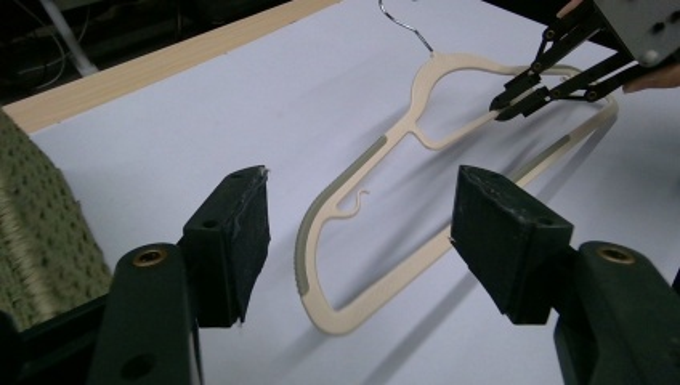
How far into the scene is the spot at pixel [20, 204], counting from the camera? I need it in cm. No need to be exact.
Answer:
16 centimetres
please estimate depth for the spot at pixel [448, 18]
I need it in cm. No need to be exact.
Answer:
52 centimetres
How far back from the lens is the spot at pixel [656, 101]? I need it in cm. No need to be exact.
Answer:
41 centimetres
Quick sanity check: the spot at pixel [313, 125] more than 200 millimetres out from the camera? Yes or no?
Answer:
yes
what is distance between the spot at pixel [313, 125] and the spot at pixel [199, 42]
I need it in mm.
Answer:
271 millimetres
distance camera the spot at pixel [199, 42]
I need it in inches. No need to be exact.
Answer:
20 inches
